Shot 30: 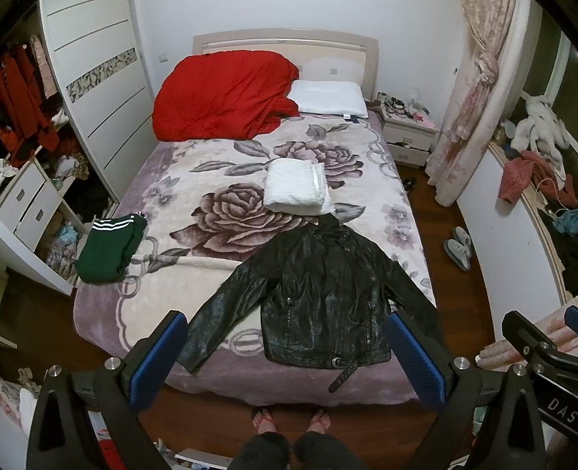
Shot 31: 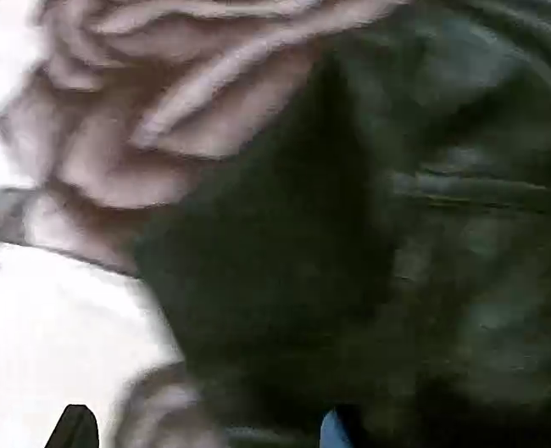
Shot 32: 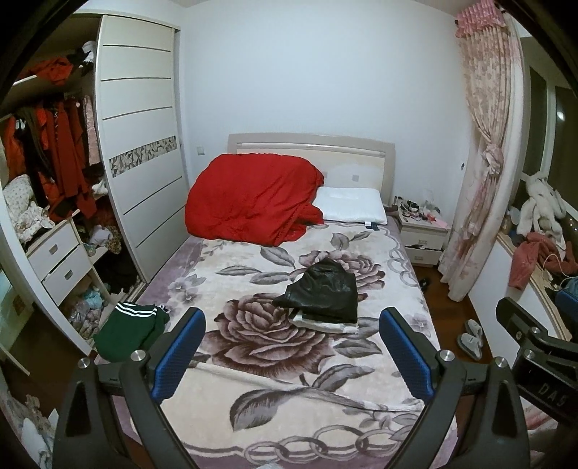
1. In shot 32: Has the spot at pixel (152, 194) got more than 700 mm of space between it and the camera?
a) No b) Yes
b) Yes
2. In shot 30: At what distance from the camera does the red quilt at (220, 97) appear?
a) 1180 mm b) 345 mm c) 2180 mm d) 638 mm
a) 1180 mm
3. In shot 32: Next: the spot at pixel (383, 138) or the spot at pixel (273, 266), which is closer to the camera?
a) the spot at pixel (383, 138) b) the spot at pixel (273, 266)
b) the spot at pixel (273, 266)
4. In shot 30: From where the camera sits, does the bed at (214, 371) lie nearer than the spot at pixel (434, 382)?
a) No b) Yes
a) No
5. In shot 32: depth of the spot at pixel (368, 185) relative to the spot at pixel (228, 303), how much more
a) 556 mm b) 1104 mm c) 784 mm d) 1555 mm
c) 784 mm
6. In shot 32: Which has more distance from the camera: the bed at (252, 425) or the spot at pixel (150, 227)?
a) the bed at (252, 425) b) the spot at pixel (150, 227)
b) the spot at pixel (150, 227)
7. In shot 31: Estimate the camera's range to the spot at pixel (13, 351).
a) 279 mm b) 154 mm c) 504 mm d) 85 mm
c) 504 mm
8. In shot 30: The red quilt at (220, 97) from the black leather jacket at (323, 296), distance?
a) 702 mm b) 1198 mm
b) 1198 mm
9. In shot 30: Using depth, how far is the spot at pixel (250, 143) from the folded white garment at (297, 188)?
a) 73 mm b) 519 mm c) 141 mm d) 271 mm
b) 519 mm
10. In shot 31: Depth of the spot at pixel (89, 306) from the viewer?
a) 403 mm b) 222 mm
a) 403 mm
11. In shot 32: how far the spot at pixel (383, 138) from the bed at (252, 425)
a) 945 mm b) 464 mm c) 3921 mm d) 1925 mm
d) 1925 mm
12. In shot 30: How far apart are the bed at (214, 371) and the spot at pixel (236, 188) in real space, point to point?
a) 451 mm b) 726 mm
b) 726 mm
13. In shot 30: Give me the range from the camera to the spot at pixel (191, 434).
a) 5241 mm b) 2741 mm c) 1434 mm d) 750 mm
d) 750 mm
